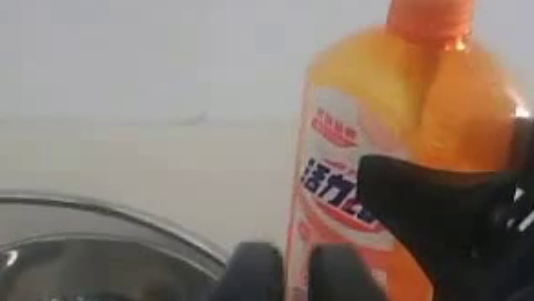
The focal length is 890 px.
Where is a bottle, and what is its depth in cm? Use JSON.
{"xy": [409, 90], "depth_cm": 34.0}
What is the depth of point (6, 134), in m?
0.64
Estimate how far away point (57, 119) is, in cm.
67.4
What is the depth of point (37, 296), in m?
0.37
